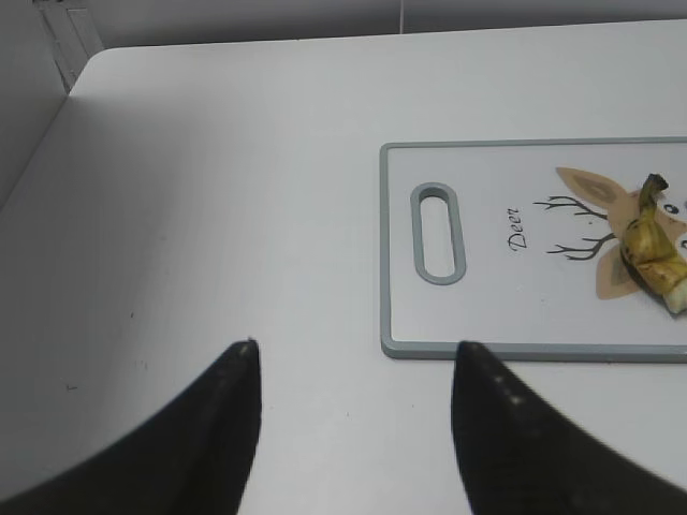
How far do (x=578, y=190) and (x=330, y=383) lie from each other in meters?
0.276

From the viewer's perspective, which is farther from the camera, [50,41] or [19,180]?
[50,41]

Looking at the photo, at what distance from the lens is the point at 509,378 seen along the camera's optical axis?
0.324 feet

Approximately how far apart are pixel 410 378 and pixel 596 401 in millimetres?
121

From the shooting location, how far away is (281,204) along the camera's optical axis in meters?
0.480

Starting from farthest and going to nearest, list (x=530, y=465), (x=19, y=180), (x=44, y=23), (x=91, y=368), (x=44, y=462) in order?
(x=44, y=23) → (x=19, y=180) → (x=91, y=368) → (x=44, y=462) → (x=530, y=465)

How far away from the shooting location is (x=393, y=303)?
40.3 cm

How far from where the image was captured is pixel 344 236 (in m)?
0.451

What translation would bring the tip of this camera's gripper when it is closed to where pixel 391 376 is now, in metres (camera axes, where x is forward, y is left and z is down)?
(0.247, -0.028, 0.062)

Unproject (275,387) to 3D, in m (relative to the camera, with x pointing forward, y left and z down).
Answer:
(0.366, 0.050, 0.102)

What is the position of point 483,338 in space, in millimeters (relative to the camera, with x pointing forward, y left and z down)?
(379, -98, 70)

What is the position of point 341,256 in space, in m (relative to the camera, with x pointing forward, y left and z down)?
(0.437, 0.005, 0.013)

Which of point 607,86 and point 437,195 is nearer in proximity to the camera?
point 437,195

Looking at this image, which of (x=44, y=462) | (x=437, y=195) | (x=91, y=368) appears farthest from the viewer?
(x=437, y=195)

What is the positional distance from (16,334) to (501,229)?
0.391m

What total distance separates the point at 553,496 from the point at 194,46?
69.3cm

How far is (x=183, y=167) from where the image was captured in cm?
51.9

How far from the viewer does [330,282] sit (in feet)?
1.380

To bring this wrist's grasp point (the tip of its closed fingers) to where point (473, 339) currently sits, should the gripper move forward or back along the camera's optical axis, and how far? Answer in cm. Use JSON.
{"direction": "forward", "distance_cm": 25.9}

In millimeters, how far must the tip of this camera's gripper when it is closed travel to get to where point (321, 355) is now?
266

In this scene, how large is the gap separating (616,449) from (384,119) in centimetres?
36.2

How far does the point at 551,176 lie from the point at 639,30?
0.977 ft

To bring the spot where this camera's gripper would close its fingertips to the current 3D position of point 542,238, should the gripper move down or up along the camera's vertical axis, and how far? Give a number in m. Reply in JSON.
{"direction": "up", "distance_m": 0.034}

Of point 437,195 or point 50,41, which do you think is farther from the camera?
point 50,41

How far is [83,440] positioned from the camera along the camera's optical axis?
1.147 feet

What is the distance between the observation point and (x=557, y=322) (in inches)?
15.13

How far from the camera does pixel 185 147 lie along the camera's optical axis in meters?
0.539
